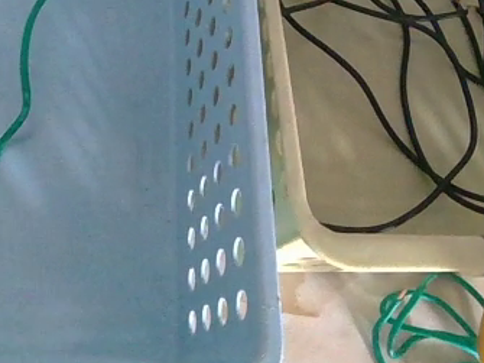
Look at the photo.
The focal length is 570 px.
**What planar move lines the claw up with the blue basket located at (244, 336), no forward motion?**
You'd go 0.2 in right and 2.0 in down.

**Determine the axial distance between the fingertips and the blue basket located at (244, 336).**
About 1.7 in along the axis.

